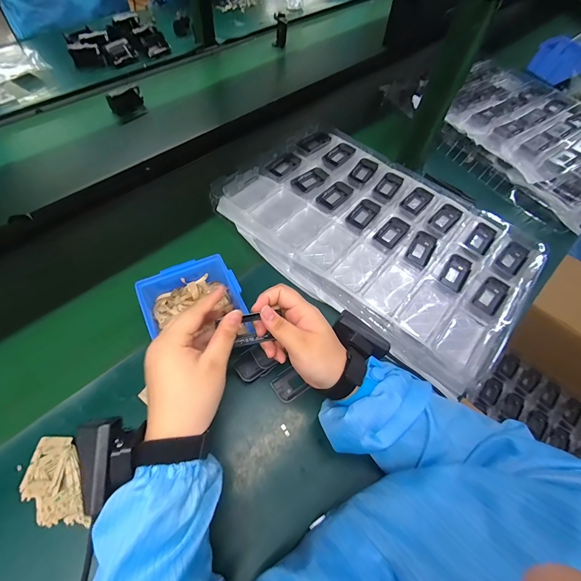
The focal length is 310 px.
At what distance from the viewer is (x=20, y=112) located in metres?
0.69

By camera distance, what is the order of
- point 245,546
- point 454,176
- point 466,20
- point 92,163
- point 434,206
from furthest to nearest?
point 92,163 > point 454,176 > point 434,206 > point 466,20 > point 245,546

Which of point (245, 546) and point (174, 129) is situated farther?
point (174, 129)

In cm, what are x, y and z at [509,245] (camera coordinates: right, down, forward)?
(36.7, -7.5, 52.6)

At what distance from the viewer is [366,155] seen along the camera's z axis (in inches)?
24.12

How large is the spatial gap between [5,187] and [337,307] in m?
0.76

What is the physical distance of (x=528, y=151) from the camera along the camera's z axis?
0.62 metres

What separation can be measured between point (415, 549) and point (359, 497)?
8.0 cm

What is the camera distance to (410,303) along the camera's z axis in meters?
0.47

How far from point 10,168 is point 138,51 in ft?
1.39

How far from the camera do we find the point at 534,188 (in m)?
0.60

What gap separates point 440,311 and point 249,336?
28.9cm

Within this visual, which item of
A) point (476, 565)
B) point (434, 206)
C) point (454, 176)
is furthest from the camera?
point (454, 176)

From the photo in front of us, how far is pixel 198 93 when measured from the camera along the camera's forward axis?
2.773 ft

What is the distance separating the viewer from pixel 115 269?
693 millimetres

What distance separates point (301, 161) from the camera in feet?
1.97

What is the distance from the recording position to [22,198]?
0.71m

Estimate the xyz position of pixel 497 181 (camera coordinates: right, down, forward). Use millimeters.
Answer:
(432, -227, 656)

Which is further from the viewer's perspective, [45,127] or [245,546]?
[45,127]

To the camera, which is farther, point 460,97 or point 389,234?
point 460,97

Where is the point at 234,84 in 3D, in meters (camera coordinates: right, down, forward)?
(-0.163, -0.602, 0.916)

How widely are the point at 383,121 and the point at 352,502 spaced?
2.707 feet

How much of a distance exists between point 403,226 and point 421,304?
0.483ft
